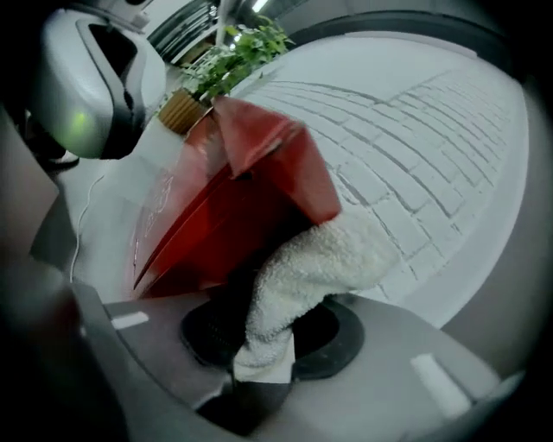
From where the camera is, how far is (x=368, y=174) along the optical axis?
23.9cm

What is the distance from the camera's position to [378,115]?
0.264m

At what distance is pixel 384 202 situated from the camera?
20.6cm

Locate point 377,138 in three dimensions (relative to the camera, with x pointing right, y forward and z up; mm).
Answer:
(255, 251, 195)

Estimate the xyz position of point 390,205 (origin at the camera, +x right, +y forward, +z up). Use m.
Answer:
(0.216, 0.198, 0.019)

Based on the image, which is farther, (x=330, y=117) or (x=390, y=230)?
(x=330, y=117)

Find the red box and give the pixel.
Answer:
(232, 207)

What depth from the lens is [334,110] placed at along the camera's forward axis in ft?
1.153

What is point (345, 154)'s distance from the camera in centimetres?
28.3

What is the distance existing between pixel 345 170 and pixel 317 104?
358 mm

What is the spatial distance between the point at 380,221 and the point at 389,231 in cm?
2.4

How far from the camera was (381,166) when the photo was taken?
0.228 metres

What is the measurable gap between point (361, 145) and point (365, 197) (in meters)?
0.148

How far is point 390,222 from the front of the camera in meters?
0.191

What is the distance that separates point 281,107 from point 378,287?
763mm

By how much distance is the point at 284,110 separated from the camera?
502mm

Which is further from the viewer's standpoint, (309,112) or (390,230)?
(309,112)

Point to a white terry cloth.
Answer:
(310, 268)
